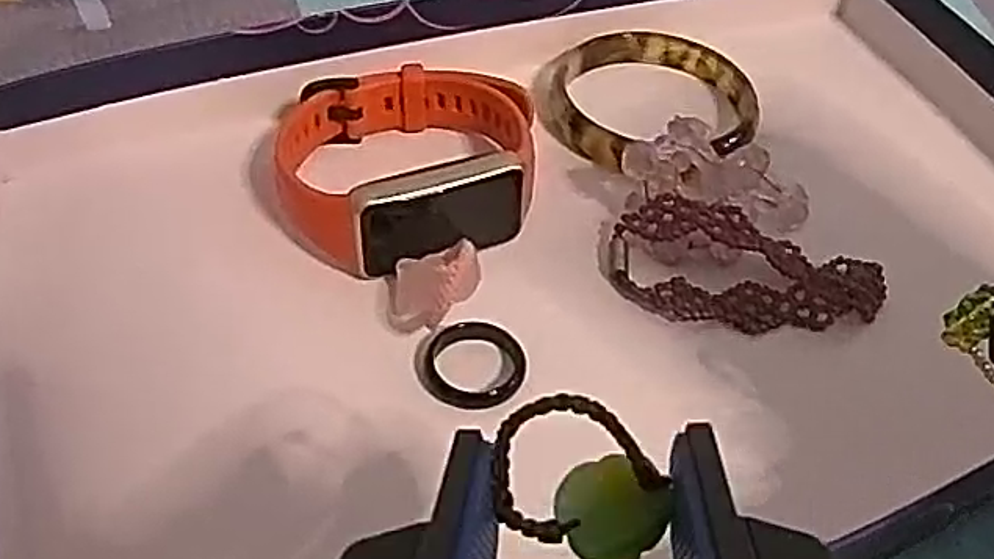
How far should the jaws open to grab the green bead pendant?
approximately 1.5 cm
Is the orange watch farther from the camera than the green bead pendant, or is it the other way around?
the orange watch
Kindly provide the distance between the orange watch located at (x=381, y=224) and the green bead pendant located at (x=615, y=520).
approximately 11.2 cm
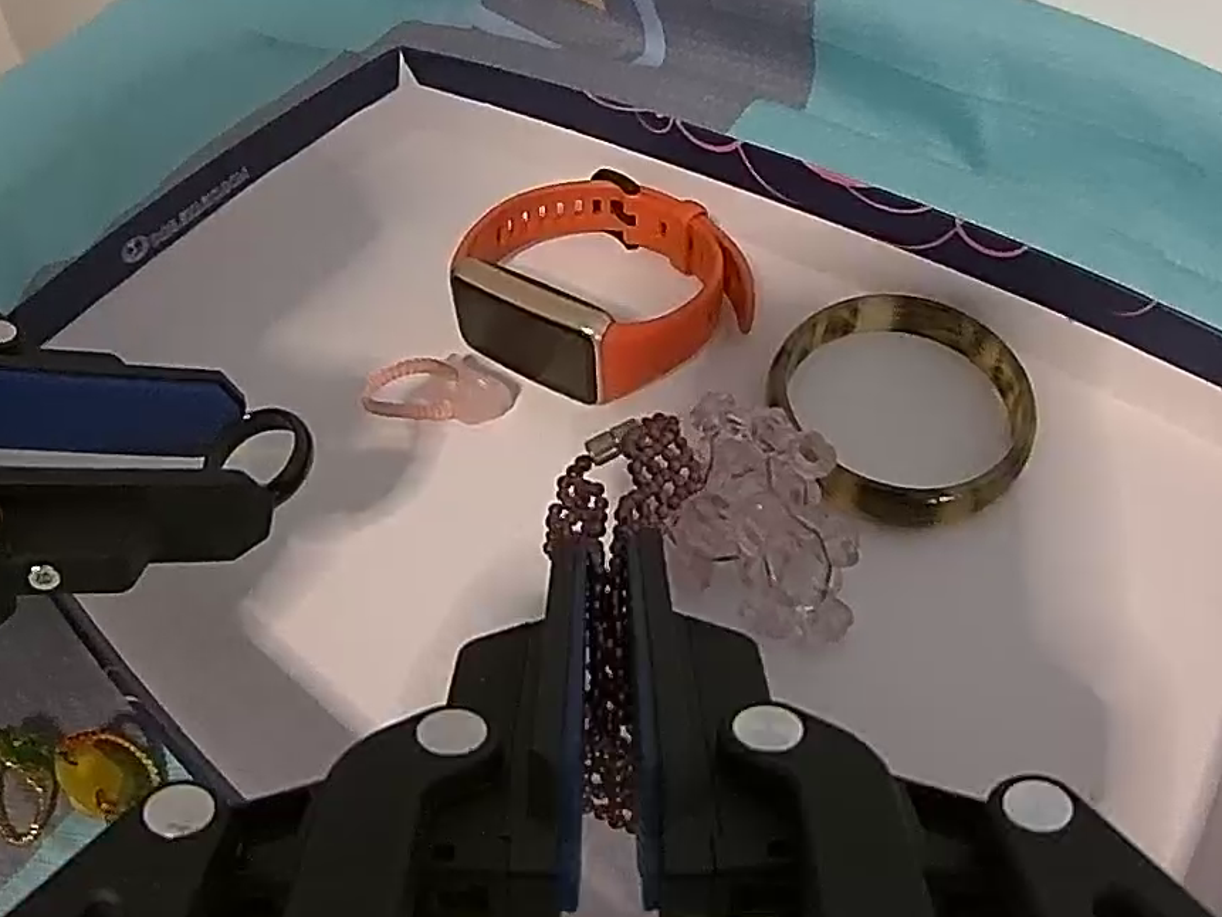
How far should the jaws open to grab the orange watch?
approximately 6.6 cm
